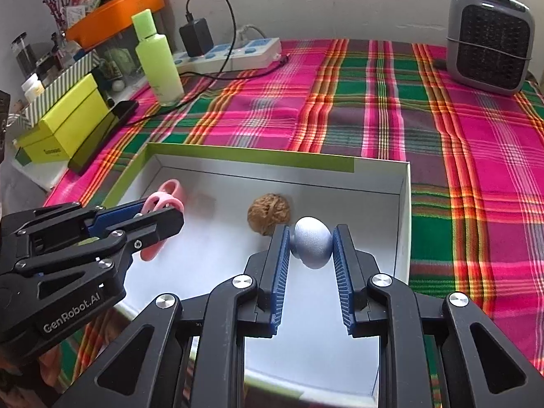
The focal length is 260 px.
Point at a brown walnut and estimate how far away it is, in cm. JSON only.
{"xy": [268, 212], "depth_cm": 16.3}
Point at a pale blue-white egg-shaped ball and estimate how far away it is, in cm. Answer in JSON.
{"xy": [312, 243], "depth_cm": 11.2}
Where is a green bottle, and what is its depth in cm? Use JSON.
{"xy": [157, 57], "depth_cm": 29.1}
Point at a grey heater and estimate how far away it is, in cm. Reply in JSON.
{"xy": [492, 40], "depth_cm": 21.6}
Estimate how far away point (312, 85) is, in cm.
31.2
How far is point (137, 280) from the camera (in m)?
0.158
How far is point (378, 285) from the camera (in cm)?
7.4
